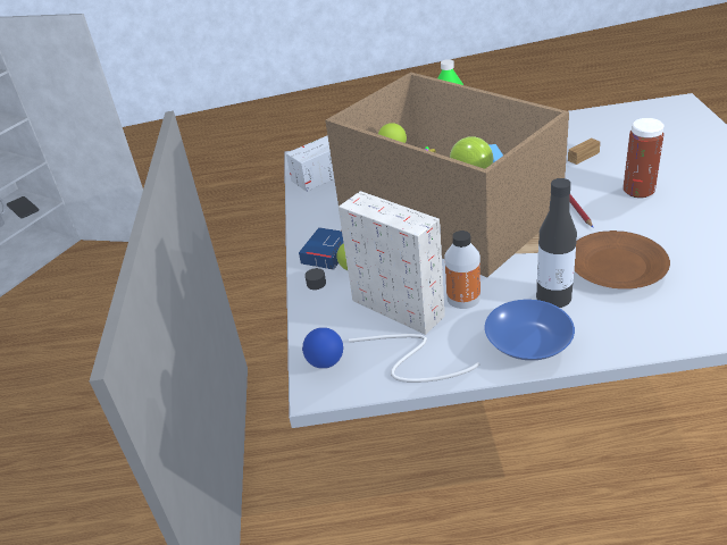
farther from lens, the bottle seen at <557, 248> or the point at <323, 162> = point at <323, 162>
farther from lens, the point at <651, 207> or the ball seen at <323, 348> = point at <651, 207>
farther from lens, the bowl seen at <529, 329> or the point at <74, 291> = point at <74, 291>
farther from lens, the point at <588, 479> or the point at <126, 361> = point at <588, 479>
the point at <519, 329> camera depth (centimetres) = 122
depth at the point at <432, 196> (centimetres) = 134
